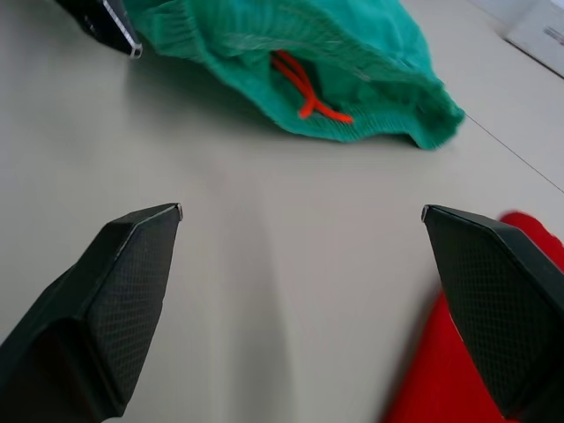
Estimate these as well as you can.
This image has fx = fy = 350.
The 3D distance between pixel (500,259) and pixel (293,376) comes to 9.6 cm.
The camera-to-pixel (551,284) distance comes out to 5.8 cm.
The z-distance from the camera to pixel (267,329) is 14.2 cm.
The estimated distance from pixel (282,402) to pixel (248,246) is 6.7 cm.
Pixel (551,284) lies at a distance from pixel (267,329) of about 10.6 cm.
